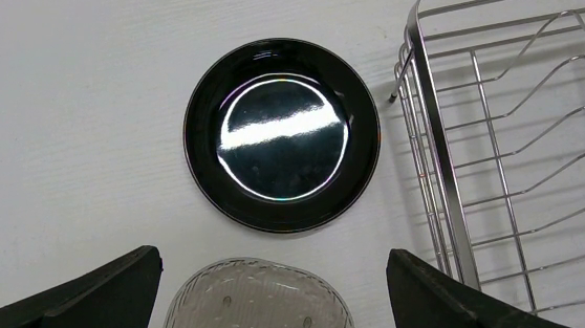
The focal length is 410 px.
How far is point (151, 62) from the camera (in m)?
0.329
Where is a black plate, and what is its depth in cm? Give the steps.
Position in the image: (283, 126)
Opposite edges: (213, 66), (350, 203)
Span in the image = √((350 - 213)² + (203 - 66)²) = 194 px
True span ≈ 14.8 cm
Depth = focal length · true span / span in the image = 410 · 14.8 / 194 = 31.3 cm
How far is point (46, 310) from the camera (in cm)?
8.8
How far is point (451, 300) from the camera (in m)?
0.094
